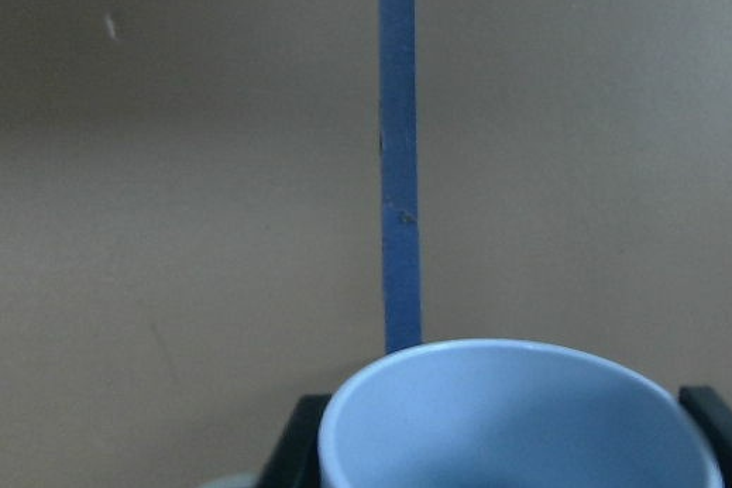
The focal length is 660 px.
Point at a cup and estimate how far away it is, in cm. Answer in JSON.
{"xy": [481, 426], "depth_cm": 16.3}
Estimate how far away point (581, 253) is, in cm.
18.7
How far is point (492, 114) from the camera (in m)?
0.185
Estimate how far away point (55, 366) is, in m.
0.160
